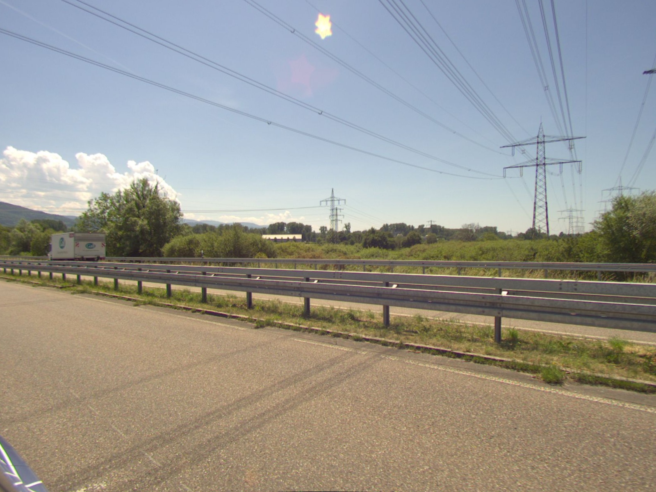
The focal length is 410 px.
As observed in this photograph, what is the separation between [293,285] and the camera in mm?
8449

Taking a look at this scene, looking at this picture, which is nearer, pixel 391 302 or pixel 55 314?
pixel 391 302

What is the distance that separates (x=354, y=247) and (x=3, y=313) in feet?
190

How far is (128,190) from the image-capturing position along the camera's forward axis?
2527 inches

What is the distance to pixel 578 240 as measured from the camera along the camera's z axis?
35863mm

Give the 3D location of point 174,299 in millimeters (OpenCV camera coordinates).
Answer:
(-4567, 1533, 12139)

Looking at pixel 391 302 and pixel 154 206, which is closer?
pixel 391 302

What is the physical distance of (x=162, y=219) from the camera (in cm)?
6266

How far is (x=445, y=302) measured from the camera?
633 cm

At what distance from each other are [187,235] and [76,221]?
2062cm

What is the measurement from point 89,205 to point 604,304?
82270mm

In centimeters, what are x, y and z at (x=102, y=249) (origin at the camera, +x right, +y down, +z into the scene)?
(-1957, 31, 3530)

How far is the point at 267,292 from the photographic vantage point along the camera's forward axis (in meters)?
8.99

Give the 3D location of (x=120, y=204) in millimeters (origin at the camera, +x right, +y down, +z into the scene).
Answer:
(-33989, -6571, 66648)

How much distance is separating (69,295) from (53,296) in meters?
0.44

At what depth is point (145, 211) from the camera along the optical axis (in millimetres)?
60650

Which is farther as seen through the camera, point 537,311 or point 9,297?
point 9,297

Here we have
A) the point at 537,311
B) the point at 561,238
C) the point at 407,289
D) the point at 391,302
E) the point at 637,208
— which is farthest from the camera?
the point at 561,238

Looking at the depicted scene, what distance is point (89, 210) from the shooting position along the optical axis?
71086mm

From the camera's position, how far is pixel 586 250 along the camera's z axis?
108 feet

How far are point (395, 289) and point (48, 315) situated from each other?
8.14 meters

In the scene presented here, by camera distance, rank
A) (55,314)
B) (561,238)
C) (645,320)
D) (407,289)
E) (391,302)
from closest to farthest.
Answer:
(645,320)
(391,302)
(407,289)
(55,314)
(561,238)

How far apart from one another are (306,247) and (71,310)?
5305 centimetres
